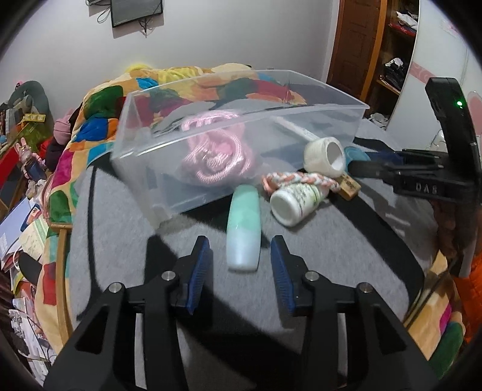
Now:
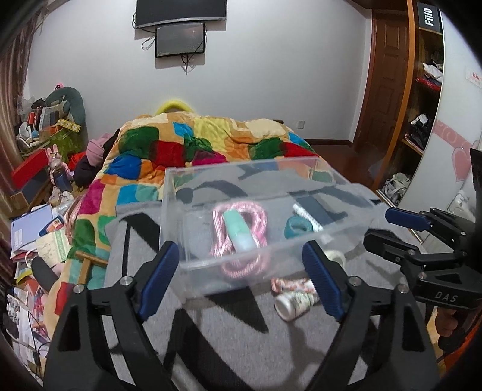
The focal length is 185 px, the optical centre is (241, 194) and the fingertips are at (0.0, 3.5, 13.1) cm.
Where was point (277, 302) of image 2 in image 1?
[274, 201]
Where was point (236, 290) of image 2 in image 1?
[218, 199]
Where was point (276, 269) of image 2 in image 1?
[263, 168]
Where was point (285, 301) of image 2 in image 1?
[285, 195]
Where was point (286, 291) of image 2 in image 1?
[283, 184]
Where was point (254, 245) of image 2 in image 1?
[232, 142]
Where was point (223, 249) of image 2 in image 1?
[195, 151]
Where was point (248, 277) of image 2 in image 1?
[230, 179]
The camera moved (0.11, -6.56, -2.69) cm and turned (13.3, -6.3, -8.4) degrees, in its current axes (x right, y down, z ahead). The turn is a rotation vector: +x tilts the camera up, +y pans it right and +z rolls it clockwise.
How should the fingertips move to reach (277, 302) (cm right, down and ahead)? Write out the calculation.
In image 1: (274, 201)
Lens distortion: too large to triangulate
Depth by eye ~ 16.1 cm
Right of the camera ~ 3.6 cm
Down from the camera ~ 10.8 cm
From the fingertips = (right, down, depth) - fingertips = (3.6, 10.8, 16.1) - (0.0, 3.5, 13.1) = (3.6, 7.3, 3.0) cm
Would the fingertips close on that exact spot? no
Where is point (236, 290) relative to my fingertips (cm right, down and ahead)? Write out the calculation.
In image 1: (218, 199)
Lens distortion: too large to triangulate
Depth by eye ~ 18.6 cm
Right of the camera ~ -0.5 cm
Down from the camera ~ 10.6 cm
From the fingertips = (right, down, depth) - fingertips = (-0.5, 10.6, 18.6) - (0.0, 3.5, 13.1) = (-0.5, 7.1, 5.5) cm
Would the fingertips close on that exact spot? no
